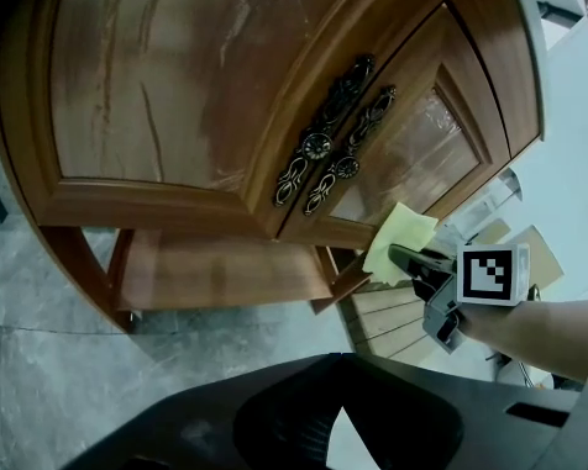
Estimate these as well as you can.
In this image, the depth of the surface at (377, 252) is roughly 30.2 cm.
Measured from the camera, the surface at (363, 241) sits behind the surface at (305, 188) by 11.1 cm.
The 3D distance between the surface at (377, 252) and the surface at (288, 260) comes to 30.5 cm.
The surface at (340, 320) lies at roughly 63.7 cm from the camera.
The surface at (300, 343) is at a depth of 53.6 cm.
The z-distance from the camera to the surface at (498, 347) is 10.8 cm.
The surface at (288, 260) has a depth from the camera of 55.6 cm.
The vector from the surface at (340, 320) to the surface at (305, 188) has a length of 60.4 cm.
